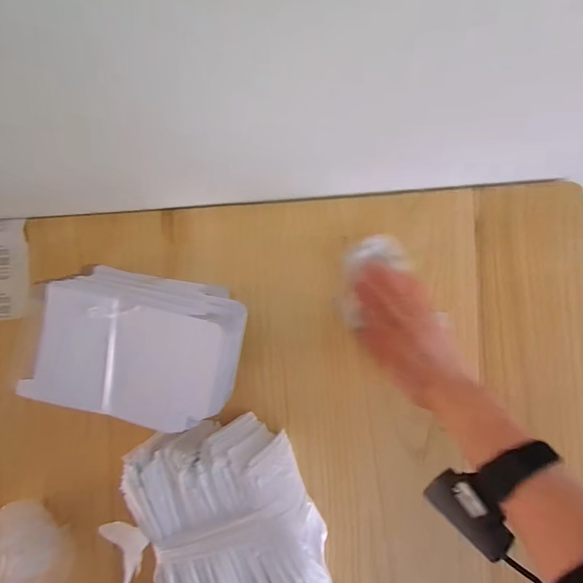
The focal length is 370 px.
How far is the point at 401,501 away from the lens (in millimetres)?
408

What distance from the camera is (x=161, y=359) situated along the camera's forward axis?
31.5 centimetres

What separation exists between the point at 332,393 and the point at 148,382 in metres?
0.204

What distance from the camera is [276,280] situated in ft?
1.442

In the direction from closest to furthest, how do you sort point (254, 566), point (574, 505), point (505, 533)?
point (505, 533) → point (254, 566) → point (574, 505)

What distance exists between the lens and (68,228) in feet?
1.505

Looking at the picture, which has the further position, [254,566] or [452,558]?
[452,558]

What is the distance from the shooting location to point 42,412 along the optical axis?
17.59 inches

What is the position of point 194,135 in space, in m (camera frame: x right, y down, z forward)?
(-0.170, -0.272, 0.647)

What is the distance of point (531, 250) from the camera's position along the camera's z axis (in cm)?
41.7

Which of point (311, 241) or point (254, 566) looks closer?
point (254, 566)

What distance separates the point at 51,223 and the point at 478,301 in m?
0.521

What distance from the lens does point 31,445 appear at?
17.56 inches

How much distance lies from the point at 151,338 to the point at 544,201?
1.430ft

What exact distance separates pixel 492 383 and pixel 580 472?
121 millimetres

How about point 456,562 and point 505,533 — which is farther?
point 456,562

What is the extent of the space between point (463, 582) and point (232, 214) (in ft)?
1.550

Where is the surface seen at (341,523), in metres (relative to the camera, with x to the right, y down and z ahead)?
(0.055, 0.259, 0.414)

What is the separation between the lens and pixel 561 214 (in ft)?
1.362

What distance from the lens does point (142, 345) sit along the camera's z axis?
0.317 m

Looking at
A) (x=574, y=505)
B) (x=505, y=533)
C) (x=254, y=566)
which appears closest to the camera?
(x=505, y=533)

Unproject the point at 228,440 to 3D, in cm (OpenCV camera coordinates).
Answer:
(-6.2, 14.5, 36.1)

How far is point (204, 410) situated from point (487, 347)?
12.18 inches
